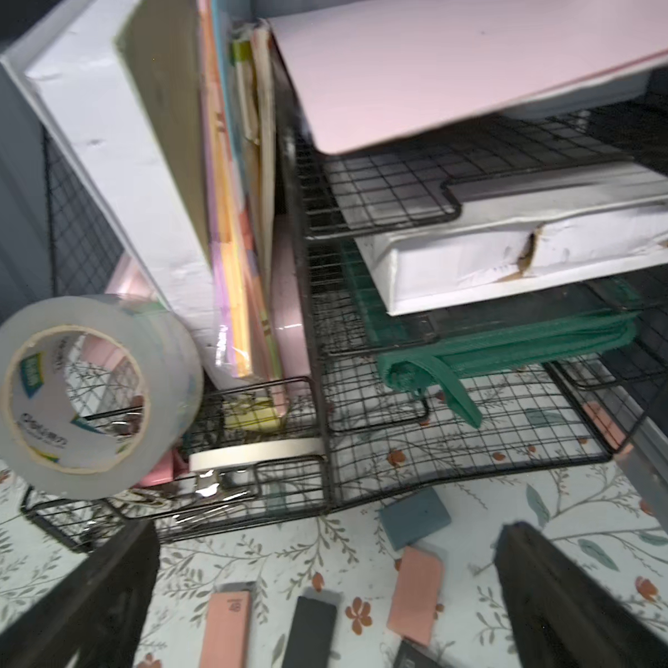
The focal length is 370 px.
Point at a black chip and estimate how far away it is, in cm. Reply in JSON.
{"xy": [310, 631], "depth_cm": 21.8}
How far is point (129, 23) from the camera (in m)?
0.157
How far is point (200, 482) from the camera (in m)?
0.280
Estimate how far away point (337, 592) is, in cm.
23.8
